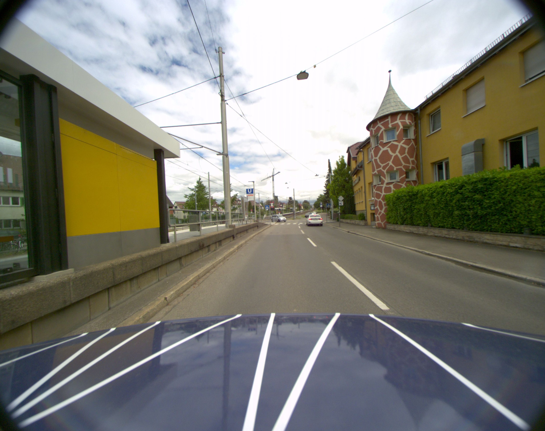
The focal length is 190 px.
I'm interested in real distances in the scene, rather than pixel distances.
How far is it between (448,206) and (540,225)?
117 inches

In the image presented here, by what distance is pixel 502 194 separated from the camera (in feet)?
21.3

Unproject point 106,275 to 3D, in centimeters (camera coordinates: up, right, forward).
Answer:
(-87, -252, 289)

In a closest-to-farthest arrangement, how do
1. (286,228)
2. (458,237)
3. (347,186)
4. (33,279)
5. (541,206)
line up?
(33,279)
(541,206)
(458,237)
(286,228)
(347,186)

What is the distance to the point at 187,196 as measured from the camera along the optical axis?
4669 centimetres

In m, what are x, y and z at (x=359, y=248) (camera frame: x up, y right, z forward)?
(-1.46, 4.12, 9.13)

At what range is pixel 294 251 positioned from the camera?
8.81 m

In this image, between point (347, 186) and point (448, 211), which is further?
point (347, 186)

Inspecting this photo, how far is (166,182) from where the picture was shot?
488cm

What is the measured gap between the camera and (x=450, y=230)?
8.62m

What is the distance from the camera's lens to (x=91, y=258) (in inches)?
113

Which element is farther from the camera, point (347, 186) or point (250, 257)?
point (347, 186)

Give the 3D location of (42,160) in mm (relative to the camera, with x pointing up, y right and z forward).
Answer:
(650, -2629, 2178)

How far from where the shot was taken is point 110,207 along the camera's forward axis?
324 centimetres

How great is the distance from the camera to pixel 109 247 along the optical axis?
10.4ft

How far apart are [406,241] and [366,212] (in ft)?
30.2

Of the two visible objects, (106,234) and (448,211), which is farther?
(448,211)

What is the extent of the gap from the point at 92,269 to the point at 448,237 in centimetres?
1220

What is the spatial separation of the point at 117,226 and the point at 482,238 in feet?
37.2

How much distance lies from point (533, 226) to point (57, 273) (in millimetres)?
11090

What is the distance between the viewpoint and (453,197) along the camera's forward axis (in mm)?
8197

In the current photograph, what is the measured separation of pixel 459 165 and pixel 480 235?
17.5 ft

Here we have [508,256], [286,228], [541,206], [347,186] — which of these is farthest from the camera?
[347,186]
